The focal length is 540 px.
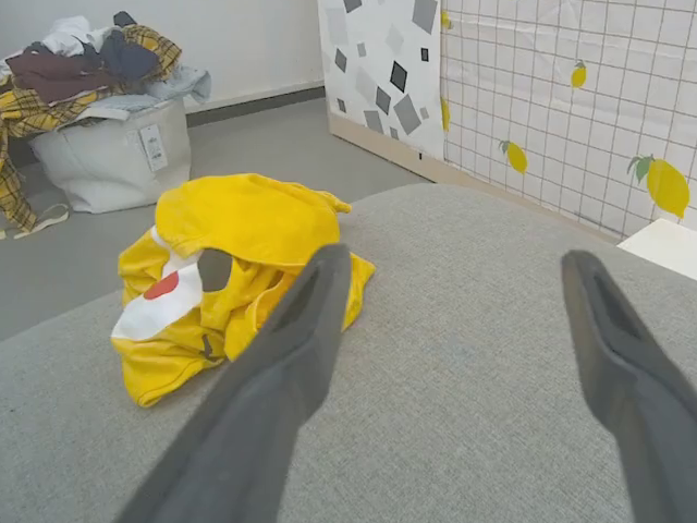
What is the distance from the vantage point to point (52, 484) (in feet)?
1.026

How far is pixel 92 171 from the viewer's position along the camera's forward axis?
138.3 centimetres

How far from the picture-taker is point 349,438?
0.295 meters

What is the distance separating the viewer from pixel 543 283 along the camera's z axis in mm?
391

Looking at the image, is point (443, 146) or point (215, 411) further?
point (443, 146)

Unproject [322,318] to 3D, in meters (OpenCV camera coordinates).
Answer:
(-0.004, 0.009, 0.093)

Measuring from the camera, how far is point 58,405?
35.9 cm

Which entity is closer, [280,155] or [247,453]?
[247,453]

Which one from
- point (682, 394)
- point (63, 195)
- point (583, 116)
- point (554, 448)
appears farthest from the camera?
point (63, 195)

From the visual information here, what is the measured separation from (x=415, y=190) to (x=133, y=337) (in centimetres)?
34.6

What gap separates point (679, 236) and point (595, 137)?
0.778 ft

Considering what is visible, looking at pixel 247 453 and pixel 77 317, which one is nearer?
pixel 247 453

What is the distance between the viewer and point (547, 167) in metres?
1.063

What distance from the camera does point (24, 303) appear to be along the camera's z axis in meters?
1.168

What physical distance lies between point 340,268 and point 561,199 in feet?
3.497

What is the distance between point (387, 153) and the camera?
5.069 feet

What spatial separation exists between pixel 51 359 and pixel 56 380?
24 millimetres

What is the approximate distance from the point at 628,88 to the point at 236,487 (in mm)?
974

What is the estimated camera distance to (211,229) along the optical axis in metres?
0.347

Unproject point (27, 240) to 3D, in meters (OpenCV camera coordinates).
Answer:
(-0.749, -0.055, 1.387)

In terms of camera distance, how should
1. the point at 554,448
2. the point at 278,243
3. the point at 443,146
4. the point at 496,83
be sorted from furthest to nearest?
1. the point at 443,146
2. the point at 496,83
3. the point at 278,243
4. the point at 554,448

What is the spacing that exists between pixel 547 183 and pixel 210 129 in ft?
4.211

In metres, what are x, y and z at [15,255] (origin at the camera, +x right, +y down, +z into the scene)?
(-0.743, -0.018, 1.331)
